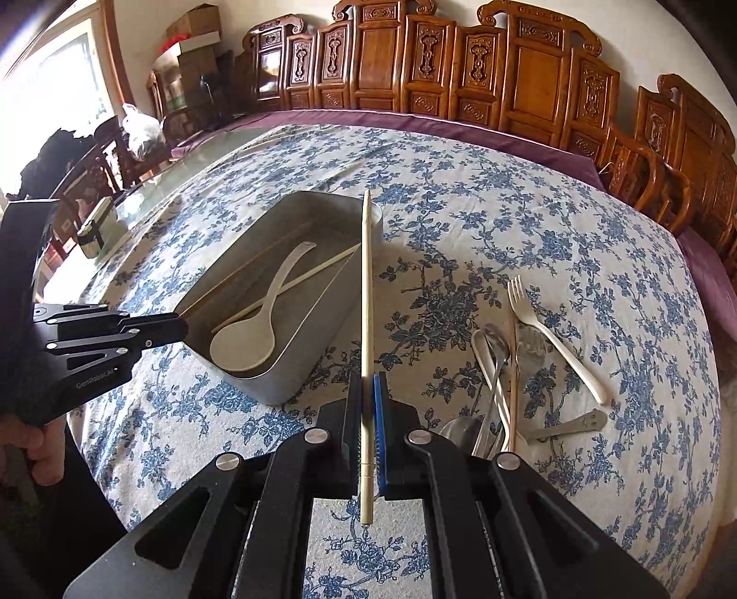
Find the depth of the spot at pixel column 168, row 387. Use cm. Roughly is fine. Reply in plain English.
Looking through the camera, the spot at pixel column 168, row 387 is about 22 cm away.

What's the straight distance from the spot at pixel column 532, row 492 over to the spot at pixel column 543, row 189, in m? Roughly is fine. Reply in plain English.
In the real scene, the spot at pixel column 532, row 492 and the spot at pixel column 543, row 189 are separated by 0.50 m, point to point.

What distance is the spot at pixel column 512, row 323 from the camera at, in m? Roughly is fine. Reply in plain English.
The spot at pixel column 512, row 323 sits 0.23 m from the camera.

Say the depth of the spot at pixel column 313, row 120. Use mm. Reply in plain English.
The camera sees the spot at pixel column 313, row 120 at a depth of 1028 mm.

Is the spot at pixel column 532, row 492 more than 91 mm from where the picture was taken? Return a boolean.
false

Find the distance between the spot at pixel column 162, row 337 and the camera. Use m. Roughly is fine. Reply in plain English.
The range from the camera to the spot at pixel column 162, row 337 is 0.16 m.

